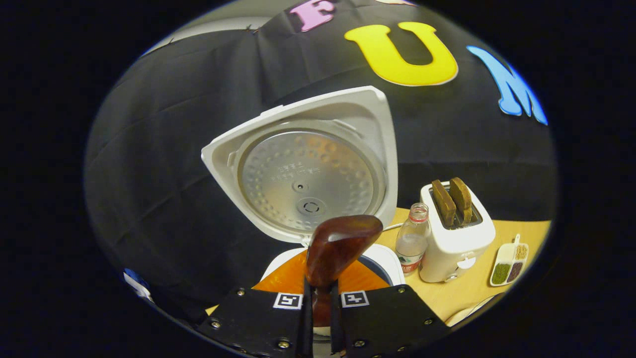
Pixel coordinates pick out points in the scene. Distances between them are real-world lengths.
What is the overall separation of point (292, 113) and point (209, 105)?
915 millimetres

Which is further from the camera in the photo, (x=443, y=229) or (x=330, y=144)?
(x=443, y=229)

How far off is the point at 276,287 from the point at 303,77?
67.6 centimetres

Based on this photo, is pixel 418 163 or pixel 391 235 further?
pixel 391 235

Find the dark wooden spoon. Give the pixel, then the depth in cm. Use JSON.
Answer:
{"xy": [340, 245], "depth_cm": 7.0}

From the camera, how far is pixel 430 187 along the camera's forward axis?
31.6cm

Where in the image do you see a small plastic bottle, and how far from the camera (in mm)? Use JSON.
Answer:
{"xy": [412, 239], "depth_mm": 216}

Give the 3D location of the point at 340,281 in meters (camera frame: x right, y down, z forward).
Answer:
(0.015, 0.077, 0.089)

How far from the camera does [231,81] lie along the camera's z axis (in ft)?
2.00

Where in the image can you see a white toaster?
[456,239]

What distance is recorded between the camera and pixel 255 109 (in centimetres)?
67.3

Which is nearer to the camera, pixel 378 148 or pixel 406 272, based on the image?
pixel 378 148

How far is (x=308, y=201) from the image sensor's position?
204 millimetres

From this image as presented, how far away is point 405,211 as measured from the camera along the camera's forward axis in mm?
575

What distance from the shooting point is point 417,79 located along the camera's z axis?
286mm

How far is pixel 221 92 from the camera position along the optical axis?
0.65 metres

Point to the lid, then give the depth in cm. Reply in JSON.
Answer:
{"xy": [308, 169], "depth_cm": 17.5}

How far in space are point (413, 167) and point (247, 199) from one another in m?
0.47

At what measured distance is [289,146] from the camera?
0.532ft

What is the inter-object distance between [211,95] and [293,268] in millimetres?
1042

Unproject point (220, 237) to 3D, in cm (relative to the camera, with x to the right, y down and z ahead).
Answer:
(-57.9, 37.0, 75.1)
